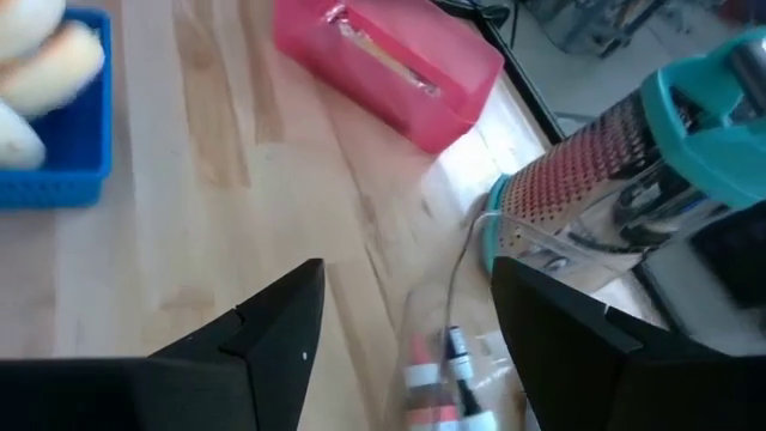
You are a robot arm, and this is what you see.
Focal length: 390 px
Please say whether the blue basket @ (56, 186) lies to the right of the robot's hand.
A: Yes B: No
Answer: B
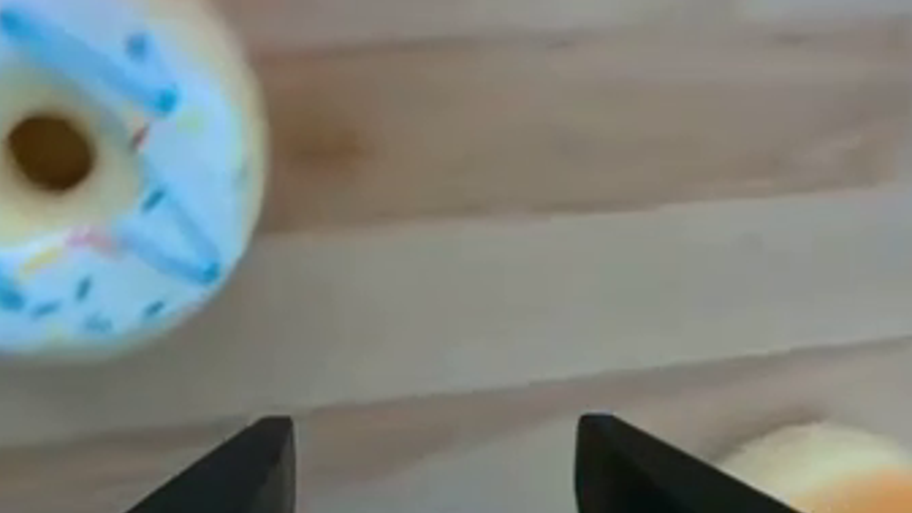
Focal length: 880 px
Please say whether the pale yellow bun @ (840, 473) lies to the right of the robot's hand.
A: No B: Yes
Answer: B
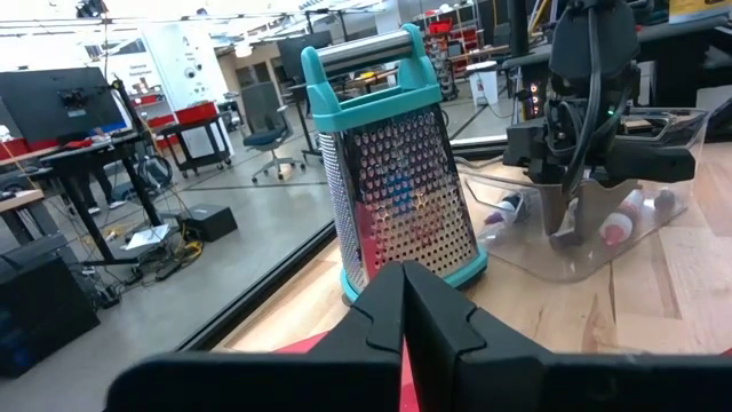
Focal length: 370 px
Please say whether the small bottle @ (615, 229) lies to the right of the robot's hand.
A: Yes B: No
Answer: A
